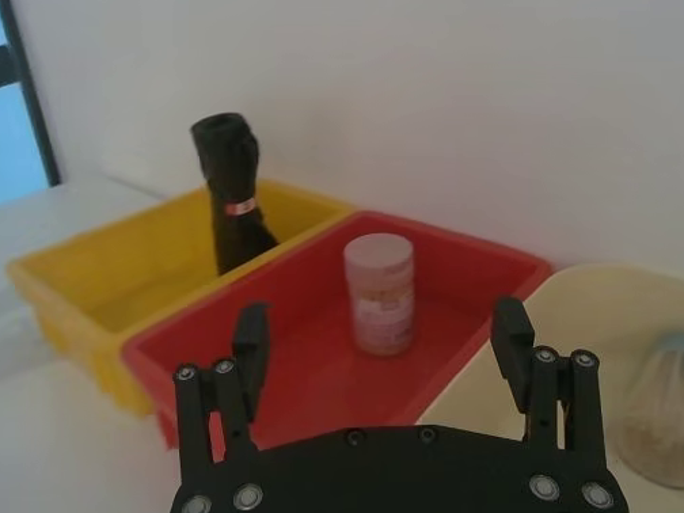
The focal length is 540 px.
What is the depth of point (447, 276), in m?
0.429
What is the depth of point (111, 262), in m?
0.484
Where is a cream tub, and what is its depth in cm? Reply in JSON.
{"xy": [601, 288], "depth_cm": 35.7}
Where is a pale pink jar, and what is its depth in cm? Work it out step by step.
Pixel: (380, 296)
Edge pixels: (379, 234), (379, 356)
Size in the image = 356 - 234 = 122 px
Real size ≈ 9.0 cm
Depth = focal length × real size / size in the image = 540 × 9.0 / 122 = 39.8 cm
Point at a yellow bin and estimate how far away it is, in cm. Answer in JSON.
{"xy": [101, 268], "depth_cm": 47.7}
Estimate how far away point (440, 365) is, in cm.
38.2
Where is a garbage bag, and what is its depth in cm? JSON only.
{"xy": [231, 190], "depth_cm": 43.7}
